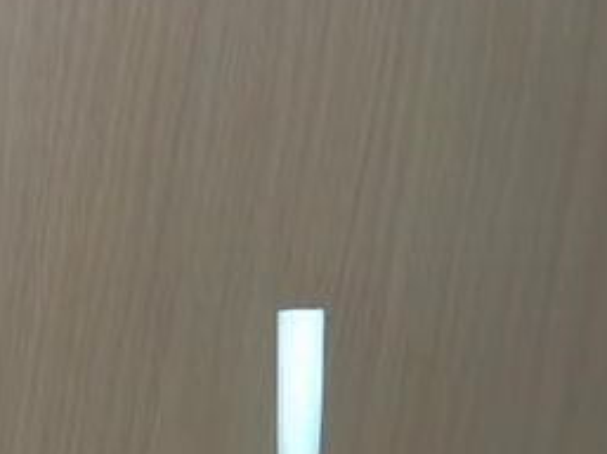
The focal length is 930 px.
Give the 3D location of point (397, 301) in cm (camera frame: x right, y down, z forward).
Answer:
(4.3, 3.5, 43.3)

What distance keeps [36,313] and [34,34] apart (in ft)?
0.31

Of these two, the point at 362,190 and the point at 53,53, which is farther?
the point at 362,190

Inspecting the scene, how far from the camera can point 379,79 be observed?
42.0 cm

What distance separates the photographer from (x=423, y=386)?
0.45m

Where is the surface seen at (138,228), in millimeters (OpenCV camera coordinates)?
(-61, 1, 343)

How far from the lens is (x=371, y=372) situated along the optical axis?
424mm

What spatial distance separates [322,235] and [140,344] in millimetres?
99

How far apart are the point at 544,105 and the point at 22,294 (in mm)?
298

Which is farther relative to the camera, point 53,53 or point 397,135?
point 397,135

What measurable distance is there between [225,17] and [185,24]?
0.02 meters

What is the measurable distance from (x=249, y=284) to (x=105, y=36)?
0.363 ft

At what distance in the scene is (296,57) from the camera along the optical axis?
389mm

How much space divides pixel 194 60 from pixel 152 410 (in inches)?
5.22

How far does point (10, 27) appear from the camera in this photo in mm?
311

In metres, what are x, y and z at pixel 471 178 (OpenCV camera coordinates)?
(0.081, -0.022, 0.462)

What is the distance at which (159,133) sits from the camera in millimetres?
348

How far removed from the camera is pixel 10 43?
0.31 metres

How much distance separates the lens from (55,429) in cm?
32.0

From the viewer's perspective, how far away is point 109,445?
334 mm
